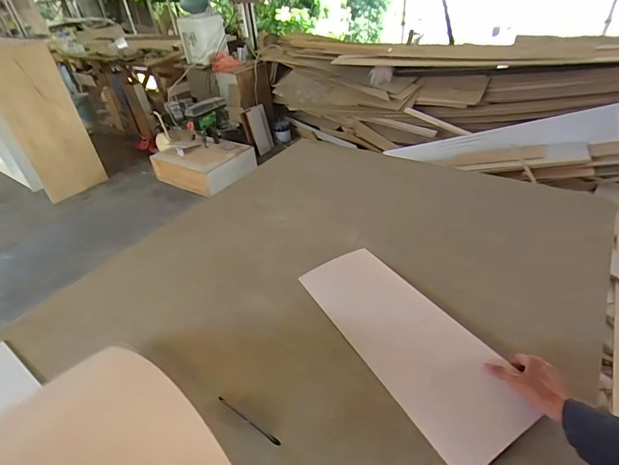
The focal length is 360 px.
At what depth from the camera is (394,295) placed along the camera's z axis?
2.877 ft

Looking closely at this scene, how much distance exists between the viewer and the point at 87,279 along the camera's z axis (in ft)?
2.987

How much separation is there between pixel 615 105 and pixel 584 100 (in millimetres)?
161

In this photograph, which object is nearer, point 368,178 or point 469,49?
point 368,178

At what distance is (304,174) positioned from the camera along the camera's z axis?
1.278 meters

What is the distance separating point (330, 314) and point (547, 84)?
2.116 metres

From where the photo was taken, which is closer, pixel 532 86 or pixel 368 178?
pixel 368 178

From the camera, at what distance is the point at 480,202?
3.621ft

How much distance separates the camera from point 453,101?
2.354 m

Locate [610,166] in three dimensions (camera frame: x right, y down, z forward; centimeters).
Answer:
(141.2, -31.1, 169.0)

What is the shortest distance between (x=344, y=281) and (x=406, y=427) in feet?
1.203

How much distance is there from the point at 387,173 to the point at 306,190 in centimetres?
29.3

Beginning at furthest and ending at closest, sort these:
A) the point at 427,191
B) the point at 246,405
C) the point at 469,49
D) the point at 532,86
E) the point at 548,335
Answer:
the point at 469,49 > the point at 532,86 > the point at 427,191 > the point at 548,335 > the point at 246,405

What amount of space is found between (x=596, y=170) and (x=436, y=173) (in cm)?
101.2

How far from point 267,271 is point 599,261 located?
859 mm

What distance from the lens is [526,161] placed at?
6.231 ft

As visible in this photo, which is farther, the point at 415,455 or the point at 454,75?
the point at 454,75

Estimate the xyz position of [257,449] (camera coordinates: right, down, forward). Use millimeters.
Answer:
(-90, 377, 627)

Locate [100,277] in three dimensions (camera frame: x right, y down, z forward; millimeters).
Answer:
(-537, 114, 924)

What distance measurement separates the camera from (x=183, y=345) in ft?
2.579

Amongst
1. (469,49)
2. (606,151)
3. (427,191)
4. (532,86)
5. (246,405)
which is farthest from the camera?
(469,49)

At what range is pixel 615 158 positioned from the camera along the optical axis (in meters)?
1.677

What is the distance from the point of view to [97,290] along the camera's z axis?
2.979ft
